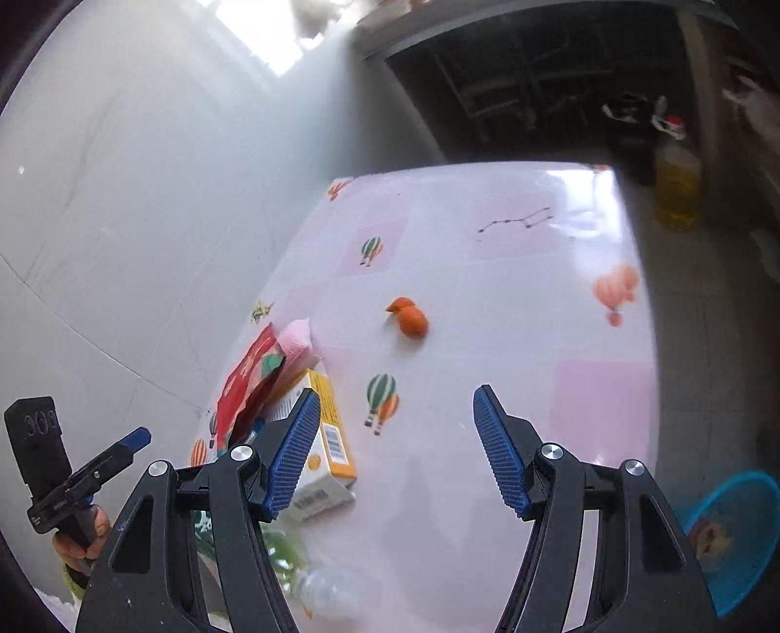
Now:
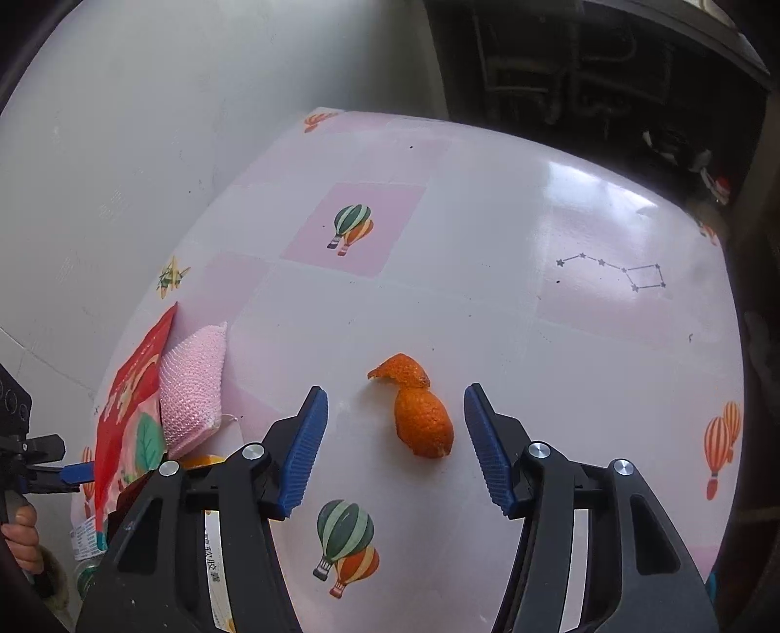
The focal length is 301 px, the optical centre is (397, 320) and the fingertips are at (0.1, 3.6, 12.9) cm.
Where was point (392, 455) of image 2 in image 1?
[401, 343]
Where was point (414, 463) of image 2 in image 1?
[411, 344]
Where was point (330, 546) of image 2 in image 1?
[373, 401]
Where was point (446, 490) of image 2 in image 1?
[430, 353]
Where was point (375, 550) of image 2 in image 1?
[397, 395]
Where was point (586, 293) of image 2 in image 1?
[497, 240]
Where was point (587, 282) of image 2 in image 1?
[498, 235]
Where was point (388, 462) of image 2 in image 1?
[399, 347]
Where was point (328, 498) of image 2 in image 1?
[372, 376]
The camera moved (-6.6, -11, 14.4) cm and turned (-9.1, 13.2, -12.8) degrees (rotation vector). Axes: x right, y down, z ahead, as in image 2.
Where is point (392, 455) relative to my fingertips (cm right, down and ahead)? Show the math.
Match in image 1: (401, 343)
Lens distortion: small
Corrected for the turn = (401, 343) rotated by (9.1, -13.2, 12.8) degrees = (331, 288)
Disparity in y = 288 - 455 = -167 px
Pixels from centre = 288 - 320 = -32 px
Depth = (focal length × move down - pixels from centre × move ahead) / disparity = (301 × (-11) - (-32) × 14.4) / (-167) = (-3311 - (-460.8)) / (-167) = -2850.2 / (-167) = 17.1 cm
Right of the camera ≈ -0.3 cm
Down from the camera ≈ 8.3 cm
Offset = (right, down, depth) - fingertips = (-0.3, 8.3, 17.1) - (0.1, 3.6, 12.9) = (-0.4, 4.7, 4.2) cm
Between the fingers? no
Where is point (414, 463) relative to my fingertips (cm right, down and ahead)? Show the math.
Match in image 1: (411, 344)
Lens distortion: too large to triangulate
Estimated depth ≈ 15.8 cm
Right of the camera ≈ 0.9 cm
Down from the camera ≈ 8.2 cm
Offset = (right, down, depth) - fingertips = (0.9, 8.2, 15.8) - (0.1, 3.6, 12.9) = (0.8, 4.6, 2.9) cm
Between the fingers? no
